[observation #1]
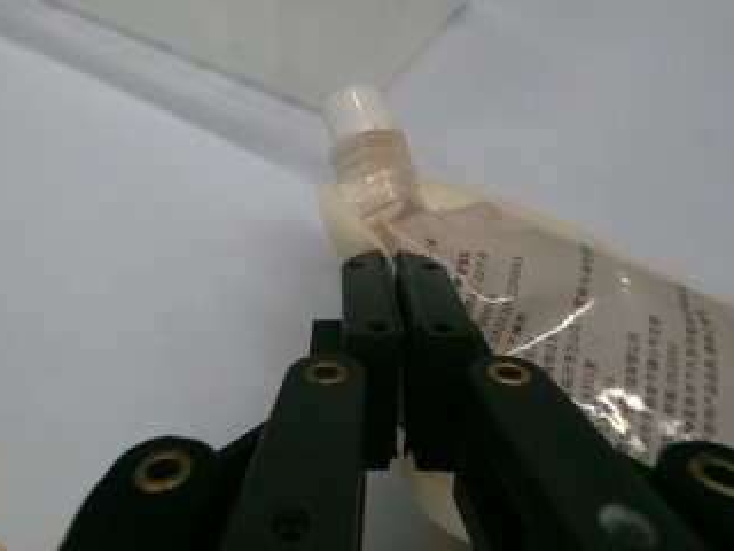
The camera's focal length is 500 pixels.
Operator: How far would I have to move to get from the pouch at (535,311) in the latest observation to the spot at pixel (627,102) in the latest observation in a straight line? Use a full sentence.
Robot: The direct distance between the pouch at (535,311) in the latest observation and the spot at pixel (627,102) in the latest observation works out to 15.9 centimetres.
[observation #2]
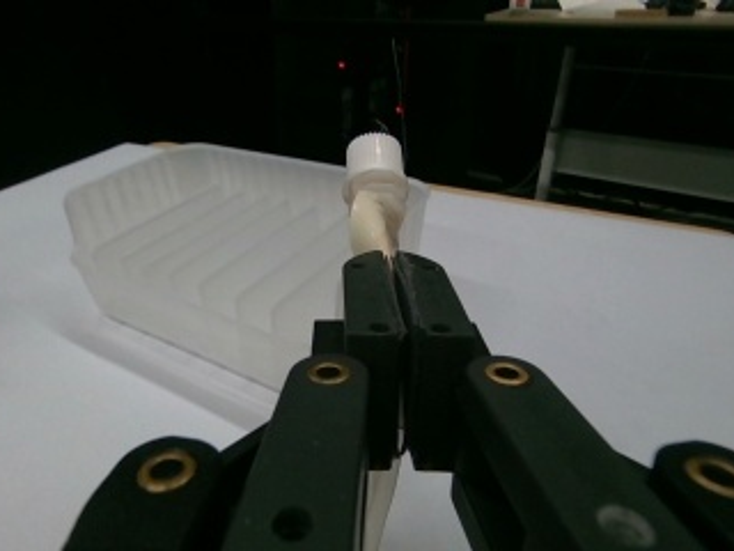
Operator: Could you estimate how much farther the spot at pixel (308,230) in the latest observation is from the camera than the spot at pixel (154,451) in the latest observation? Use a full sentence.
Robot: The extra depth of the spot at pixel (308,230) in the latest observation over the spot at pixel (154,451) in the latest observation is 30.8 centimetres.
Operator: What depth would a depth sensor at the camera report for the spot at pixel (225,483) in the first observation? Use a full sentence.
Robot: The depth of the spot at pixel (225,483) in the first observation is 6.0 centimetres.
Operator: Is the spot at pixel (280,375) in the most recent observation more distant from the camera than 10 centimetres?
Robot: yes
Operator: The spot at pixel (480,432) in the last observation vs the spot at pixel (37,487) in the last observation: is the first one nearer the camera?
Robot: yes
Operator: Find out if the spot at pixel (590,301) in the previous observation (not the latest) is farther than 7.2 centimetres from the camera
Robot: yes
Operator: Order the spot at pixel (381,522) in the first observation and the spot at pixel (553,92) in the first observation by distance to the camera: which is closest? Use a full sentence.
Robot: The spot at pixel (381,522) in the first observation and the spot at pixel (553,92) in the first observation differ in depth, and the closer of them is the spot at pixel (381,522) in the first observation.
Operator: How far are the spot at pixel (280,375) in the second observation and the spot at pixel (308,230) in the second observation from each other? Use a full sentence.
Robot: The actual distance between the spot at pixel (280,375) in the second observation and the spot at pixel (308,230) in the second observation is close to 12.3 centimetres.
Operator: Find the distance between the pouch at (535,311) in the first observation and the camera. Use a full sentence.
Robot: The image puts the pouch at (535,311) in the first observation at a depth of 10.3 centimetres.
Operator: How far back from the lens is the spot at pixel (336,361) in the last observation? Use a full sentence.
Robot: The spot at pixel (336,361) in the last observation lies at roughly 7.3 centimetres from the camera.
